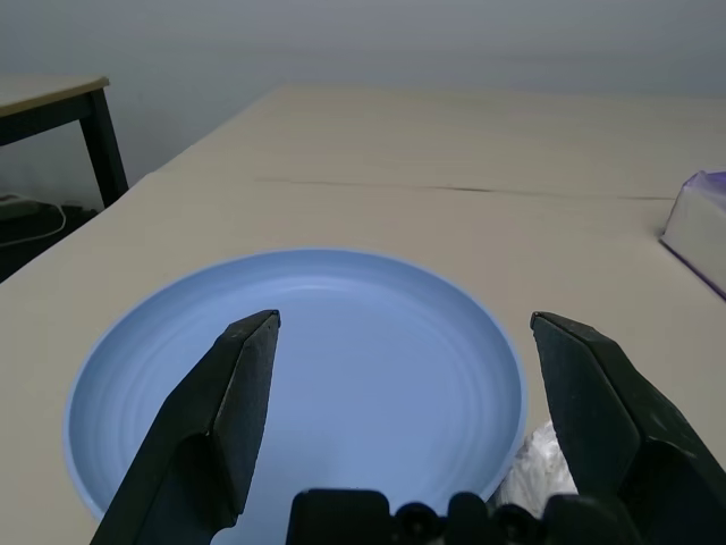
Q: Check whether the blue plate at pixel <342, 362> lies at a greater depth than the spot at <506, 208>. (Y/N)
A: N
